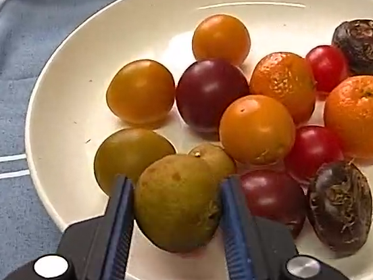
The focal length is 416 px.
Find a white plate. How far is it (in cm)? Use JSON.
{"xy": [80, 74], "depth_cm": 27.0}
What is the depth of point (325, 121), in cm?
20.8
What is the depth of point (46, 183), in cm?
19.3
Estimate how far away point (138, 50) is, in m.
0.296
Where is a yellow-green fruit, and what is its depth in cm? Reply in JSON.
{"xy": [178, 203], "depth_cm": 10.5}
